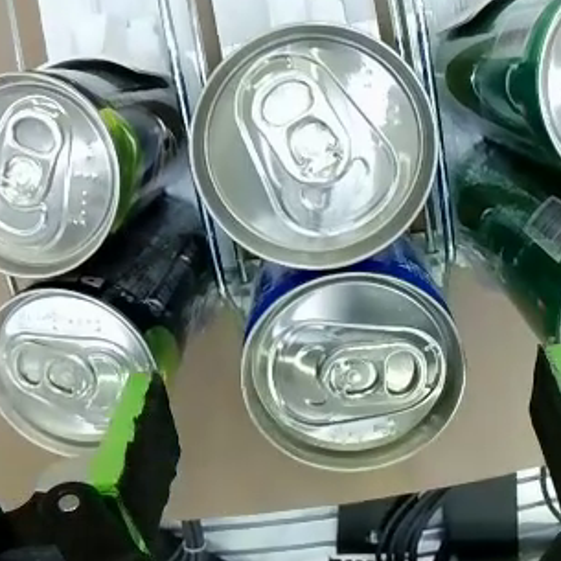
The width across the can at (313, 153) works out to 50 millimeters.
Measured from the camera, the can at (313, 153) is 135 millimeters away.
